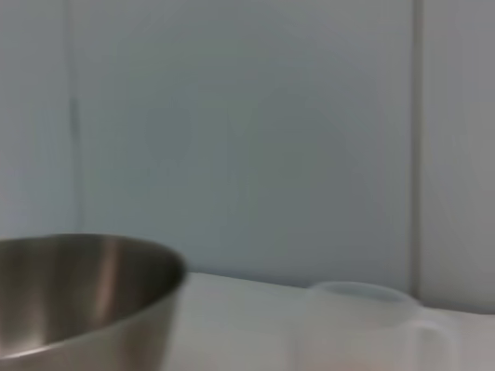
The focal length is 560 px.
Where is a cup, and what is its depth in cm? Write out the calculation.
Location: (367, 324)
Edge pixels: (298, 328), (450, 328)
Span in the image = 450 - 298 = 152 px
True span: about 12.1 cm
Depth = focal length * true span / span in the image = 560 * 12.1 / 152 = 44.6 cm
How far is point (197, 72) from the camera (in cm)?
59.3
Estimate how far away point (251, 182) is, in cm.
57.5
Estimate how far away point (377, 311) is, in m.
0.498
